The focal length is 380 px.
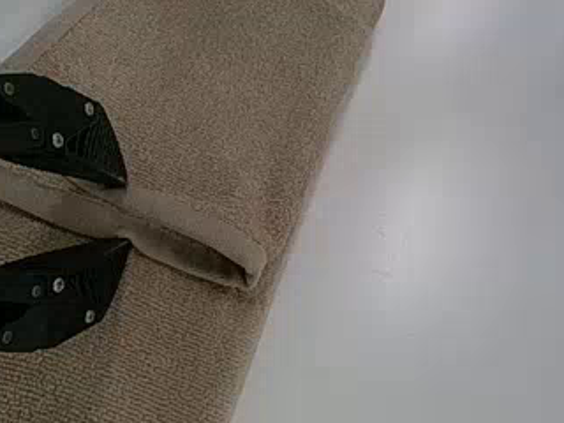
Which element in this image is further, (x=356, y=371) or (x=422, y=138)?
(x=422, y=138)

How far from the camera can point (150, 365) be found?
0.603ft

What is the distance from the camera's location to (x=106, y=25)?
22.4cm

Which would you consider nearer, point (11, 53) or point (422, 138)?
point (11, 53)

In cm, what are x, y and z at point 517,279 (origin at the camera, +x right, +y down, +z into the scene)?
(19.0, 5.5, 32.2)

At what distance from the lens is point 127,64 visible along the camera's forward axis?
0.222 meters

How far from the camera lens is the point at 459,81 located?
0.361 m

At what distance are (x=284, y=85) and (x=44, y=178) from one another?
15.8cm

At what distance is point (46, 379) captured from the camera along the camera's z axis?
0.165 metres

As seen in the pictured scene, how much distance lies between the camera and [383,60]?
324 millimetres

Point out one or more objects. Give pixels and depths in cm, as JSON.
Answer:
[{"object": "towel", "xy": [231, 106], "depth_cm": 23.9}]

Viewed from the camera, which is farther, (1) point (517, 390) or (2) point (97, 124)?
(1) point (517, 390)

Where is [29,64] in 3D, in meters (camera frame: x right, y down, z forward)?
(-0.137, -0.080, 0.197)

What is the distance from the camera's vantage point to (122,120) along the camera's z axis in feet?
0.686

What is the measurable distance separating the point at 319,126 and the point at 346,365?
0.154 m

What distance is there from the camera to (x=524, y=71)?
0.415 m

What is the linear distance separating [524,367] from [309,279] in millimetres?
191

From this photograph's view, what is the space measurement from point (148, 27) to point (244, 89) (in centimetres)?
7.1
